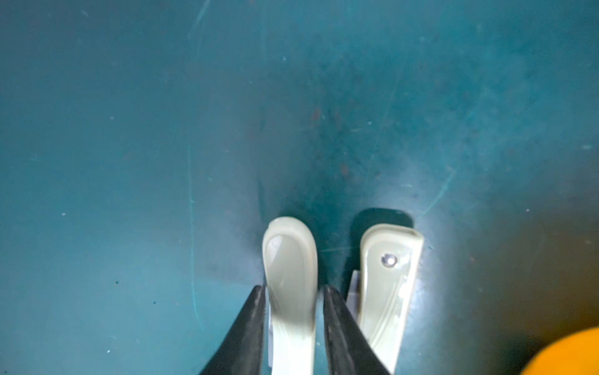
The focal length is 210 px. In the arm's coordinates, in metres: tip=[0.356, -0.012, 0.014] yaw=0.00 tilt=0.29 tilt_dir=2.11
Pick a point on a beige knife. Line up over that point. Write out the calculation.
Beige knife: at (292, 267)
Going straight down, the gripper lands at: (297, 301)
Offset right in the picture ≈ -0.001 m
Offset up in the picture ≈ 0.021 m
Picture right, in the arm's axes = (cos(yaw), sin(yaw)) = (cos(0.00), sin(0.00)) = (1.000, 0.000)
Picture up, in the arm's axes = (-sin(yaw), cos(yaw)) = (0.000, 1.000)
Move = offset right × picture right + offset up × picture up = -0.001 × (1.000, 0.000) + 0.021 × (0.000, 1.000) = (-0.001, 0.021) m
New position = tip + move = (0.356, -0.012) + (-0.001, 0.021) = (0.355, 0.009) m
Length of the move = √((-0.001)² + 0.021²) = 0.021 m
Lined up to begin with (within 0.02 m)? 0.021 ≥ 0.02, so no
